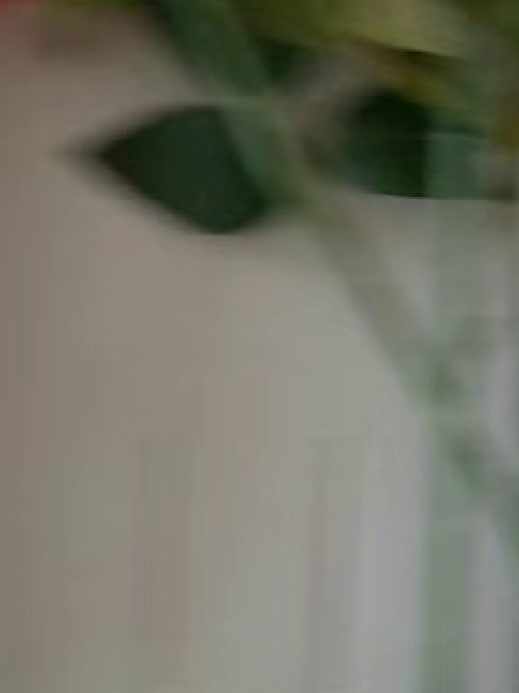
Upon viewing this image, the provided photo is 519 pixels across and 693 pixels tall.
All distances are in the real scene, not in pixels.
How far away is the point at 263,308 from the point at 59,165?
0.067 metres

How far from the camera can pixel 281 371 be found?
20.5 centimetres

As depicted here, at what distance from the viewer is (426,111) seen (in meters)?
0.188

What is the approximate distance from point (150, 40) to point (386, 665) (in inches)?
7.31

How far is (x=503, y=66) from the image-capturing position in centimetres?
17.0

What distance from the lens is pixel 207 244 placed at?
0.198m

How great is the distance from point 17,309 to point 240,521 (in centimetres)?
8.4

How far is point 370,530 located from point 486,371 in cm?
5.5

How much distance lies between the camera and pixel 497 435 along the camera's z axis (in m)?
0.215

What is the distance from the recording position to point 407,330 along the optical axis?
0.208 meters

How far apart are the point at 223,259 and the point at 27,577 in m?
0.102

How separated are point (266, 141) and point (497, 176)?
0.067 meters

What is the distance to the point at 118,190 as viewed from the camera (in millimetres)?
192

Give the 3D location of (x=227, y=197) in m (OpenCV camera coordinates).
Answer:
(-0.008, -0.038, 0.185)

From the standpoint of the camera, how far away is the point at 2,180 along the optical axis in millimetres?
190

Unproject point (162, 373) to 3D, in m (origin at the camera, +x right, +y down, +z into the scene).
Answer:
(-0.027, 0.007, 0.201)

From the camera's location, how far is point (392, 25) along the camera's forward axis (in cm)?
16.3

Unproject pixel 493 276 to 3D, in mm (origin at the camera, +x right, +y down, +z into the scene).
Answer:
(65, -20, 209)
